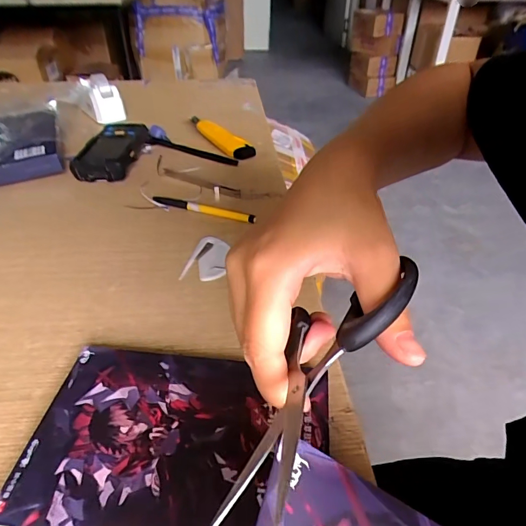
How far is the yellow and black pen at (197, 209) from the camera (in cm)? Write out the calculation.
Opposite edges: (152, 198), (256, 220)
Actual size across the view: about 12.9 cm
Size in the image = sqrt((256 - 152)^2 + (220 - 198)^2) = 106 px
Focal length: about 410 px
Distance from the camera = focal length * actual size / size in the image = 410 * 12.9 / 106 = 49.9 cm
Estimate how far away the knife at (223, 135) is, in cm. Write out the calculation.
Opposite edges: (190, 120), (254, 156)
Actual size across the view: about 11.9 cm
Size in the image = sqrt((254 - 190)^2 + (156 - 120)^2) = 73 px
Distance from the camera = focal length * actual size / size in the image = 410 * 11.9 / 73 = 66.8 cm
